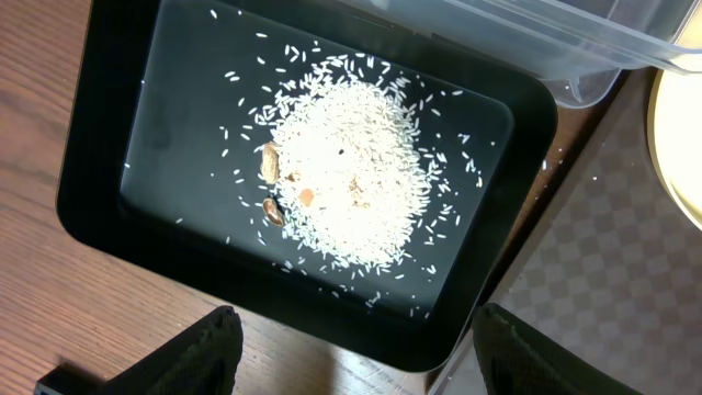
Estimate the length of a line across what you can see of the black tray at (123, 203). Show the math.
Physical size ≈ 27.7 cm
Edge pixels: (81, 69), (504, 238)
Apparent size = √((504 - 81)² + (238 - 69)²) = 456 px
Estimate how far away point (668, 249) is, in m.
0.230
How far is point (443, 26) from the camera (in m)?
0.191
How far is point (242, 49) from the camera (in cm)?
23.8
